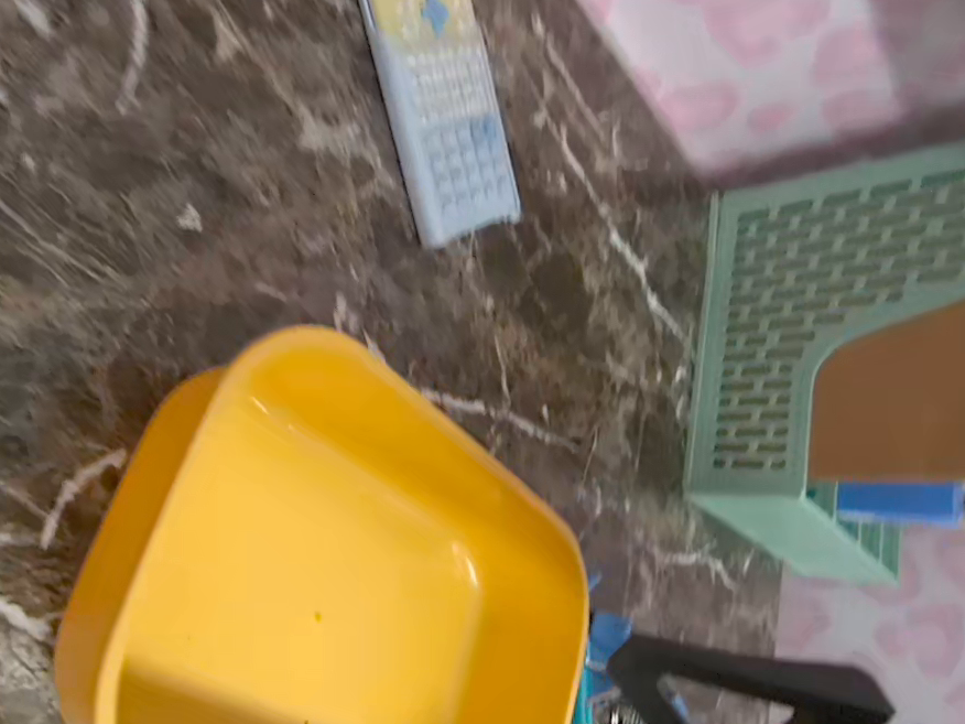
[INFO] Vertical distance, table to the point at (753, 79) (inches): 3
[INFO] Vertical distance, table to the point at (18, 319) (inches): 0
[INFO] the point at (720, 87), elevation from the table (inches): 2
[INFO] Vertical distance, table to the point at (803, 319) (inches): 3
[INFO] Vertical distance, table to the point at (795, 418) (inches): 3
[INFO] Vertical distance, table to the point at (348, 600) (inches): 0
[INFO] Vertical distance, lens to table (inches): 10
